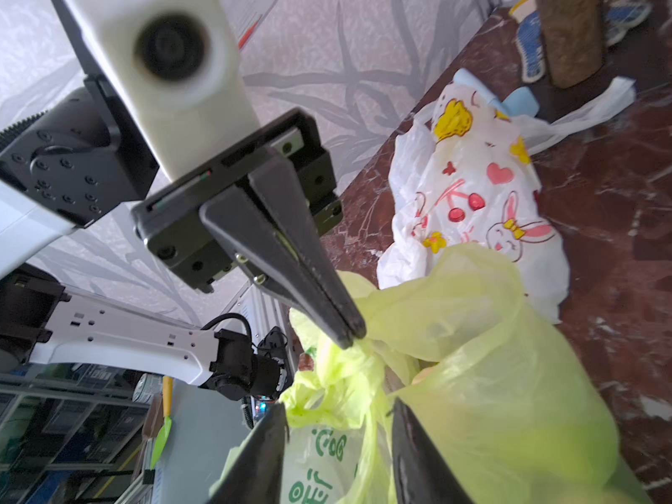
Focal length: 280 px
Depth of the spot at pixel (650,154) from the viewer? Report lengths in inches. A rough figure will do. I'd say 12 inches.
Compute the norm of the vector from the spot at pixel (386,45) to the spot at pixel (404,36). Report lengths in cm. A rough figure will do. 4 centimeters or so.
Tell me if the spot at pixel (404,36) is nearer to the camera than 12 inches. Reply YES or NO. NO
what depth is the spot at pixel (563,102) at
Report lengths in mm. The camera is 381 millimeters from the spot at pixel (563,102).
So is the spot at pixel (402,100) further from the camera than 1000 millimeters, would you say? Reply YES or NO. NO
